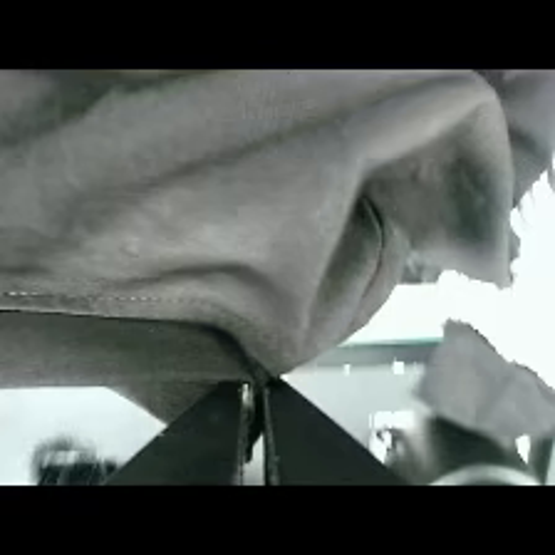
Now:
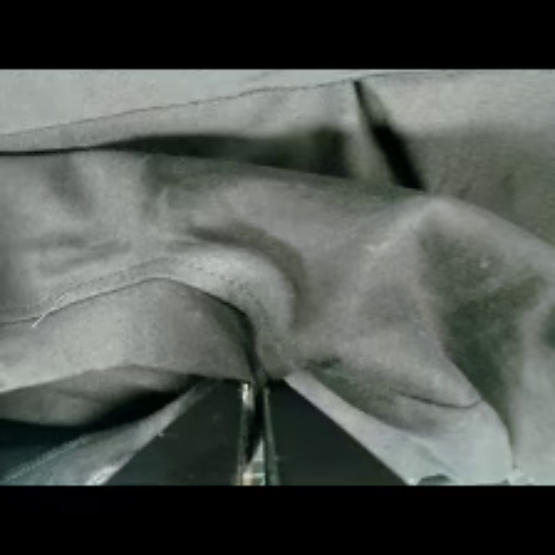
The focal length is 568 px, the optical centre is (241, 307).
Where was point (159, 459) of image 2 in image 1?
on the gripper
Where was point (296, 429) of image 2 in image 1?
on the gripper
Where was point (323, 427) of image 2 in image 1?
on the gripper
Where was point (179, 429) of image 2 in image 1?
on the gripper
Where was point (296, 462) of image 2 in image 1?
on the gripper
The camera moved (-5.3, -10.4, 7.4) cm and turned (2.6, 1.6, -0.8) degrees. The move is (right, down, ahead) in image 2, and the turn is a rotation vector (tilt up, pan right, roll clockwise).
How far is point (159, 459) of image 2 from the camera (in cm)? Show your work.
Same point in image 1: it moves with the camera, so can't triangulate
Estimated depth: about 10.5 cm
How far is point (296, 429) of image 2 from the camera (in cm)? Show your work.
Same point in image 1: it moves with the camera, so can't triangulate
Estimated depth: about 12.0 cm
